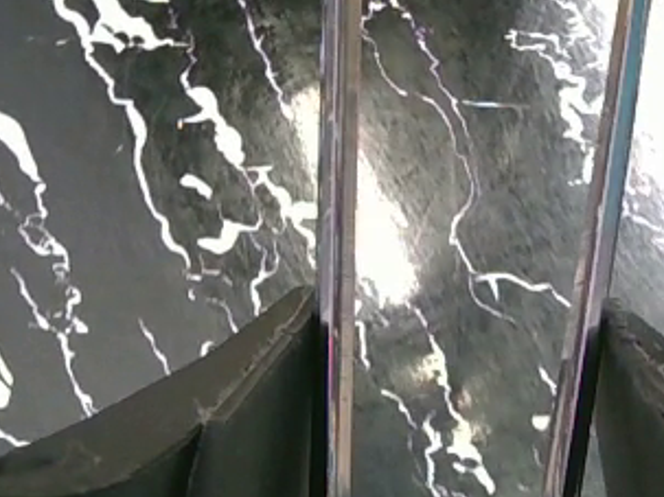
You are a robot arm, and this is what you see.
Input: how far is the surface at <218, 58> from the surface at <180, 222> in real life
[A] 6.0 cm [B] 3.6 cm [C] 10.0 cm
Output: A
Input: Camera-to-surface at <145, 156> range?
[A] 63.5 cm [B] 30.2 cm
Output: B
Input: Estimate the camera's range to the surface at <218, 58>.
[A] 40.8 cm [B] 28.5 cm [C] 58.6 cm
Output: B
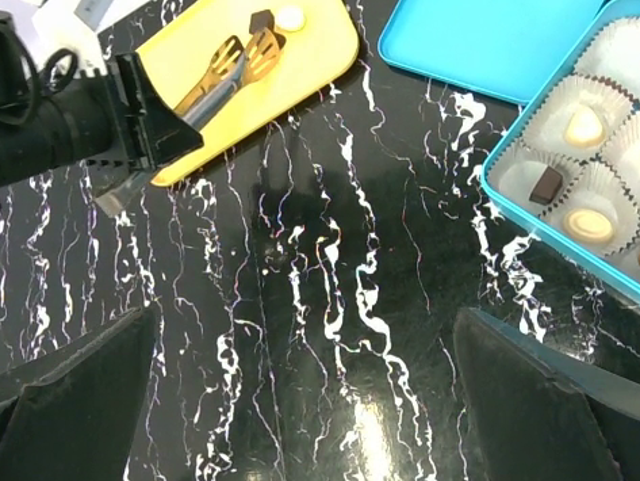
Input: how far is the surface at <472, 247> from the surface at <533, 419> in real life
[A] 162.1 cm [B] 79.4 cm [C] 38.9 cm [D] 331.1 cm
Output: C
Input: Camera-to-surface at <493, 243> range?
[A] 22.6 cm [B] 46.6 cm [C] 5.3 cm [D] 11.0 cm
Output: B
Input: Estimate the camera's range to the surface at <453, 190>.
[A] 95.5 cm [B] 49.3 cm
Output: B
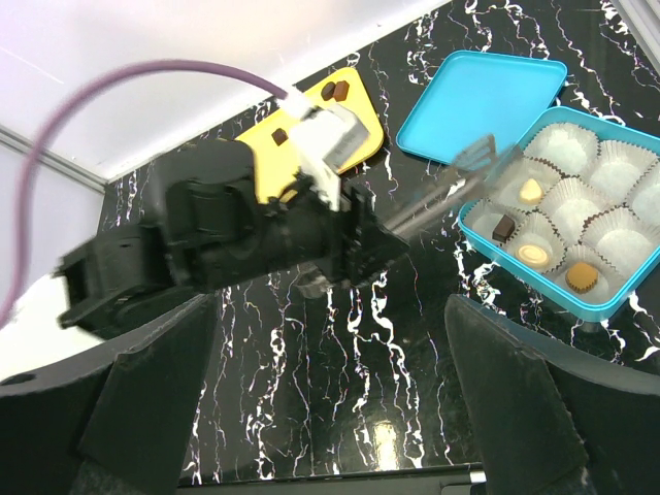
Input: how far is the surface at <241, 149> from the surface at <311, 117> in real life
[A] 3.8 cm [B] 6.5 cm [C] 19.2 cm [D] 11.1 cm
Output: B
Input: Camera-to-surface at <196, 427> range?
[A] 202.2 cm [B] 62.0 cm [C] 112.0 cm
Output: B
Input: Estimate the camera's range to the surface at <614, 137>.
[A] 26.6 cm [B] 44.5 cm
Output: B
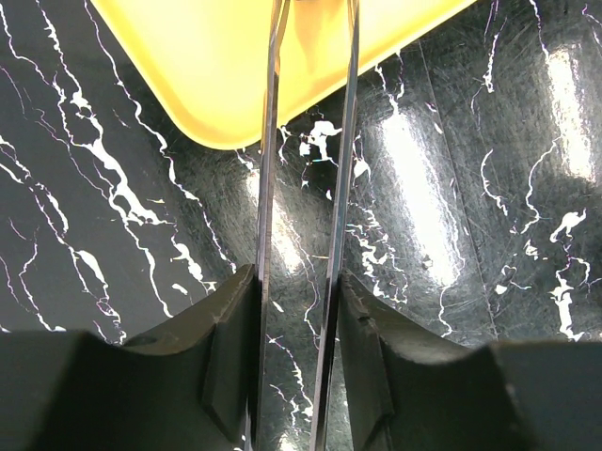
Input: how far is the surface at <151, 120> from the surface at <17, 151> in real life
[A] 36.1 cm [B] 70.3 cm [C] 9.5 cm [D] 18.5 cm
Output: C
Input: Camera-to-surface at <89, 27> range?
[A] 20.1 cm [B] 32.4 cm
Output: A
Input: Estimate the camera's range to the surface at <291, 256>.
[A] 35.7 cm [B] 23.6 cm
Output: B
